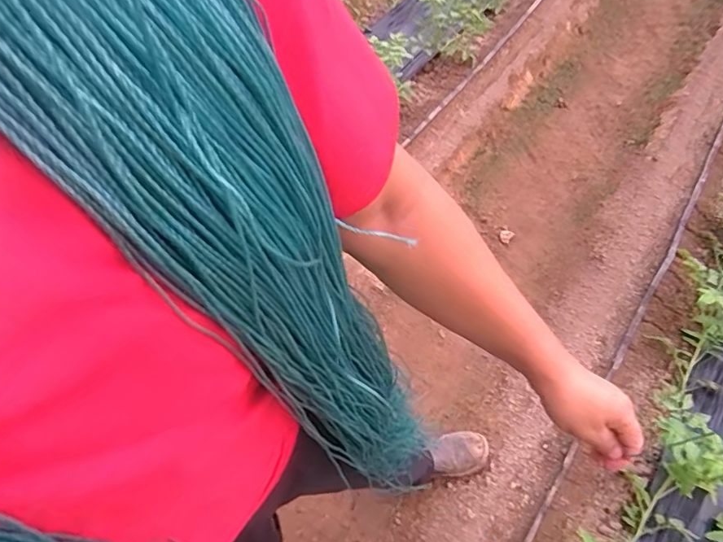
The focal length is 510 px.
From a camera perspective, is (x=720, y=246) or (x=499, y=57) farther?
(x=499, y=57)

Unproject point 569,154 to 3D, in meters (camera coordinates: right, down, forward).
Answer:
(0.770, -0.431, 1.798)

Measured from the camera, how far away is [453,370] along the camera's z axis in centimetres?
136.7

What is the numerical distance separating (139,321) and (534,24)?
2296mm

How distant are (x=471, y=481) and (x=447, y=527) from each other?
11.3cm

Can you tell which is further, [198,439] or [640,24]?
[640,24]

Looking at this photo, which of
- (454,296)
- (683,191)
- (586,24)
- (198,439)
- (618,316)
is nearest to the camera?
(198,439)

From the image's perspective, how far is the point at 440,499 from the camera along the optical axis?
115.5 cm

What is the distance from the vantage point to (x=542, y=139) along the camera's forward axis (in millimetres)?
1837

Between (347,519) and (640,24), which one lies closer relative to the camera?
(347,519)

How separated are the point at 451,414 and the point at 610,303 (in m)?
0.547

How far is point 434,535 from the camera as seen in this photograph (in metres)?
1.104

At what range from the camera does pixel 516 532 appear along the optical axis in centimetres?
104.7

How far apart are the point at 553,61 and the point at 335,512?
183.7 cm

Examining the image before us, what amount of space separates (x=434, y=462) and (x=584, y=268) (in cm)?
74.3

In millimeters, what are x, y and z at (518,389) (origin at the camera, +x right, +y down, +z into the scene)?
(407, 306, 1258)

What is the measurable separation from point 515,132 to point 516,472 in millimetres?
1213

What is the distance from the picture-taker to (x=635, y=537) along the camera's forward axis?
1.054 m

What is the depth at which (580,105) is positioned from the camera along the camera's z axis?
194.6 centimetres

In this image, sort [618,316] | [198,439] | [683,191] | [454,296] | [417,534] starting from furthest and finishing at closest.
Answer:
[683,191], [618,316], [417,534], [454,296], [198,439]

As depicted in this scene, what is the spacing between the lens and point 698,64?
80.37 inches

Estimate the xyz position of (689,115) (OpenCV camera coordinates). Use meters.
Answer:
(1.218, -0.578, 1.760)

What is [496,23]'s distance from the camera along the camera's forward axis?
2.098 metres
